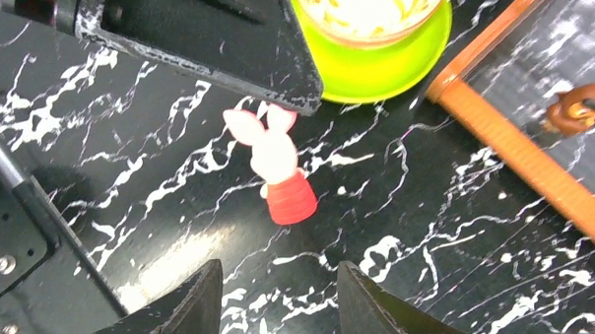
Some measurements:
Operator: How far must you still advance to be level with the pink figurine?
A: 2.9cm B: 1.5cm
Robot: A
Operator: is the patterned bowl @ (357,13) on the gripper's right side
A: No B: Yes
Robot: B
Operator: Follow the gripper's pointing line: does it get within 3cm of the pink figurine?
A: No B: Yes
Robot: B
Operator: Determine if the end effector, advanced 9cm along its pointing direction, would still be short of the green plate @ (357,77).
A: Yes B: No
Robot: A
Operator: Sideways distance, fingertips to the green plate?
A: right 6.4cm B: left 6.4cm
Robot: A
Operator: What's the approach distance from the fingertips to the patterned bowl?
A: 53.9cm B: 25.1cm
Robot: B
